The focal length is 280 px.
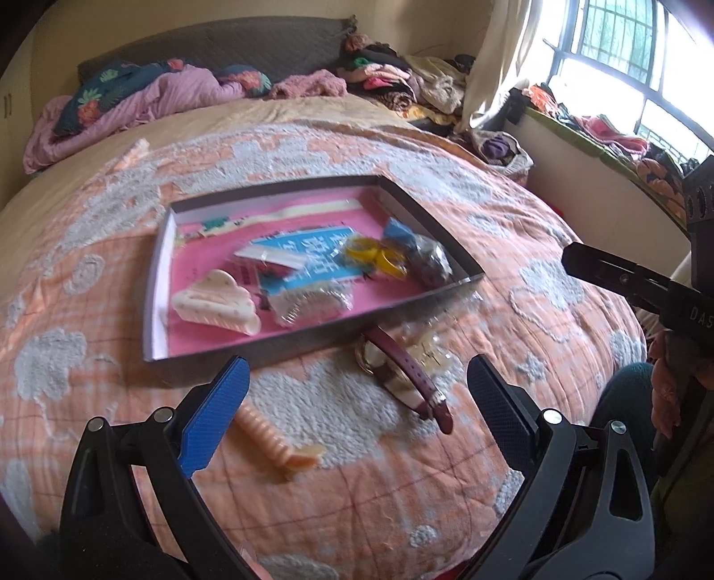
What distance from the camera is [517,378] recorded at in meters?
0.214

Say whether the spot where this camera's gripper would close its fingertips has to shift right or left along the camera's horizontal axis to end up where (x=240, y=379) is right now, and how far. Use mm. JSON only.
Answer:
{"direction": "left", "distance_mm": 46}

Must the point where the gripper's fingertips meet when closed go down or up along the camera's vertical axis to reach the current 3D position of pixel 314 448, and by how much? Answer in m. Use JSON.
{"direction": "down", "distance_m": 0.076}

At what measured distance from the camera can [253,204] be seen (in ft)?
1.077

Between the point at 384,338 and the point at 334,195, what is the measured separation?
0.787 feet

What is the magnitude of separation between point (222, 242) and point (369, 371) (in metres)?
0.214

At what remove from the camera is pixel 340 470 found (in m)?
0.153

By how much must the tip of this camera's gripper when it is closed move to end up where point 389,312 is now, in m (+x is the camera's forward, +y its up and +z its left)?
(0.082, 0.013, -0.026)

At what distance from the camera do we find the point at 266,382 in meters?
0.187

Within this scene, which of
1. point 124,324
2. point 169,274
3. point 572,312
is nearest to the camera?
point 124,324

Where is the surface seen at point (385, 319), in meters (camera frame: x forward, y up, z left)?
(0.218, -0.028, -0.023)

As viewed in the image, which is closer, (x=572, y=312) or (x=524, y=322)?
(x=524, y=322)

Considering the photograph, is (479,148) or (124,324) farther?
(479,148)

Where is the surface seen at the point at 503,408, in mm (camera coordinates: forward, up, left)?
(76, -41, -49)

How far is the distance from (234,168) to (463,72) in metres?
1.955

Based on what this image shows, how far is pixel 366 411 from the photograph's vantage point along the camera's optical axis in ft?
0.616

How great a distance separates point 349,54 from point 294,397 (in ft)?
7.012

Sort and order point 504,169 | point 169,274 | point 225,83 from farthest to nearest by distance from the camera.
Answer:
point 504,169 > point 225,83 > point 169,274

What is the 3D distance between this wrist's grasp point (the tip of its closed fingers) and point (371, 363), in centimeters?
8.1

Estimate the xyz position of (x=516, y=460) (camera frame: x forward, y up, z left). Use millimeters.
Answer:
(60, -54, -49)

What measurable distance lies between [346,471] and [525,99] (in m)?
2.154

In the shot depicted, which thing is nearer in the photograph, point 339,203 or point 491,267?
point 491,267

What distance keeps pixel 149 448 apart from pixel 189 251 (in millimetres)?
270

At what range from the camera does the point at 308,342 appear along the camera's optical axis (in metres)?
0.196

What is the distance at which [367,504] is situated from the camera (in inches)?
5.46

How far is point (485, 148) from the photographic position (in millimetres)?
1316

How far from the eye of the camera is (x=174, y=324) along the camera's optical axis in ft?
0.663
